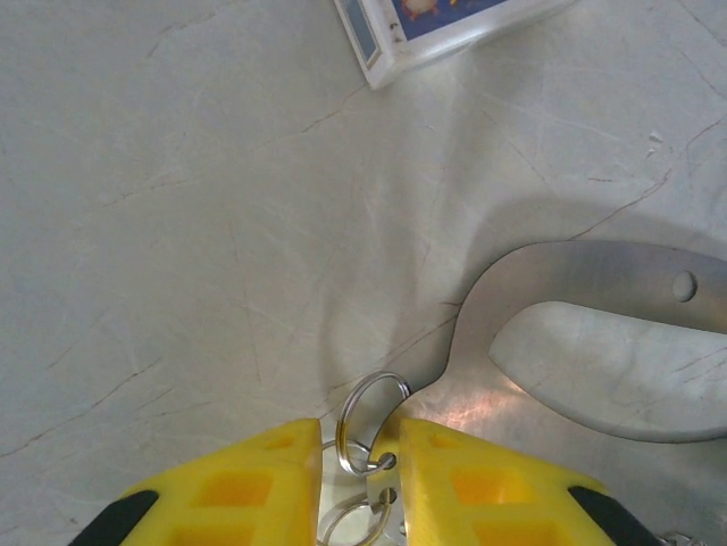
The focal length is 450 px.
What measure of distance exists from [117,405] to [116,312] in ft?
0.065

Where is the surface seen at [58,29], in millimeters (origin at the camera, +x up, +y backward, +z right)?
(45, -82, -55)

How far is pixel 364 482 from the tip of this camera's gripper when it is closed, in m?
0.019

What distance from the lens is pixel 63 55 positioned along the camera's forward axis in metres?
0.082

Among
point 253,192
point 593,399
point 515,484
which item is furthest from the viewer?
point 593,399

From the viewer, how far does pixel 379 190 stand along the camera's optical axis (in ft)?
0.319

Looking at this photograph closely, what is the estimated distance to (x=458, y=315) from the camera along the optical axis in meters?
0.105

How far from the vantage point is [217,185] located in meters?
0.091

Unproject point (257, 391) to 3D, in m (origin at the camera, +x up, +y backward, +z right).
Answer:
(-0.026, -0.097, -0.022)

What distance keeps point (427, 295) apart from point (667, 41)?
0.085 meters

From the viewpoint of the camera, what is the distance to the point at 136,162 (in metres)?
0.087

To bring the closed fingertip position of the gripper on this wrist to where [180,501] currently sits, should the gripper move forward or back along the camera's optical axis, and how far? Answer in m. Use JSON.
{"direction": "back", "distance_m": 0.030}

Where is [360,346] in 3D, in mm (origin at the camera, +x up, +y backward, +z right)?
(-16, -101, 1)

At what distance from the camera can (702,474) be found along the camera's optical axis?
12.4cm

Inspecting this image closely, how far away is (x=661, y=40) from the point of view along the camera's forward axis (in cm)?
10.6

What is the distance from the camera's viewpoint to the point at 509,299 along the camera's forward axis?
107mm

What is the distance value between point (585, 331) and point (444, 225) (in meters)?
0.047

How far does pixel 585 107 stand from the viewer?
10.5 cm

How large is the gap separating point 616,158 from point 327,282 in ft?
0.251

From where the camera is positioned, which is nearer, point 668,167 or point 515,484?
point 515,484

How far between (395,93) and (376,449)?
0.080 metres

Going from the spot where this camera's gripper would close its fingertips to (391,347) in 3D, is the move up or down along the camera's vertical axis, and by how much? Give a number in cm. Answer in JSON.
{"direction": "up", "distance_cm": 1.9}

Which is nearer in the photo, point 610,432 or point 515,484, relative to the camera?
point 515,484

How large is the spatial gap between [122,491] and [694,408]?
0.146 metres

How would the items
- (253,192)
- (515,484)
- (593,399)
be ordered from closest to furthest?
(515,484)
(253,192)
(593,399)

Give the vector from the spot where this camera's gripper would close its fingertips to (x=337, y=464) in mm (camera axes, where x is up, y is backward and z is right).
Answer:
(-9, -11, -5)
